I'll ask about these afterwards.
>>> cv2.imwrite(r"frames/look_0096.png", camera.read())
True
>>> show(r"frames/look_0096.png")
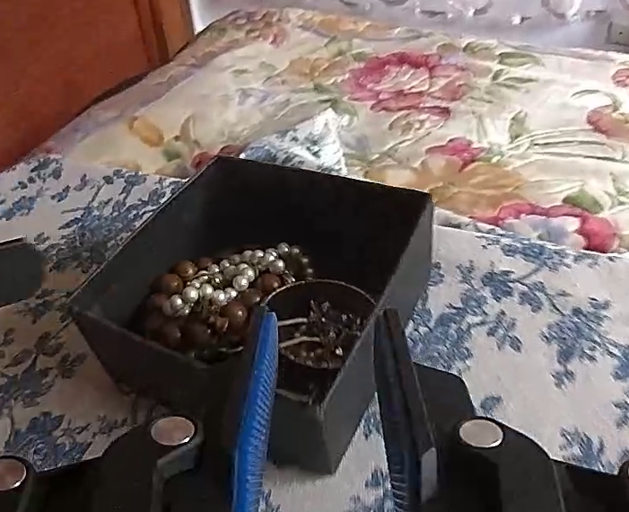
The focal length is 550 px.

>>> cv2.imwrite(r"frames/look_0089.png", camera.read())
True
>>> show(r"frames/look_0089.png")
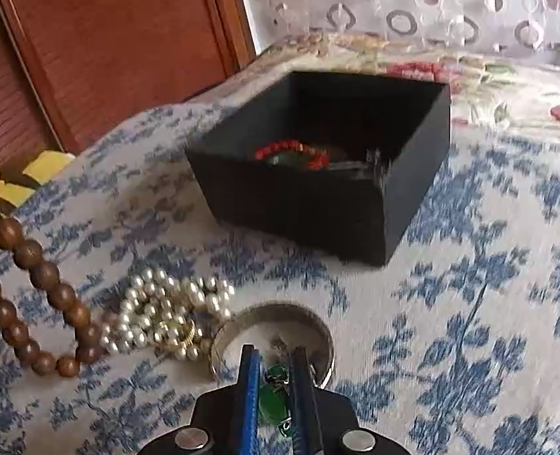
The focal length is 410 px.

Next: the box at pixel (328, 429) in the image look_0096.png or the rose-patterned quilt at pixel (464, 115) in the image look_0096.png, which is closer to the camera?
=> box
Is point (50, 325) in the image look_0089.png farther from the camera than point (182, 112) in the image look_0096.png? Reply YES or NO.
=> NO
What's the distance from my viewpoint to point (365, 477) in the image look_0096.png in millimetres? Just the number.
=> 216
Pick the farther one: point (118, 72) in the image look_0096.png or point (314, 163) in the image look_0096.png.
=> point (118, 72) in the image look_0096.png
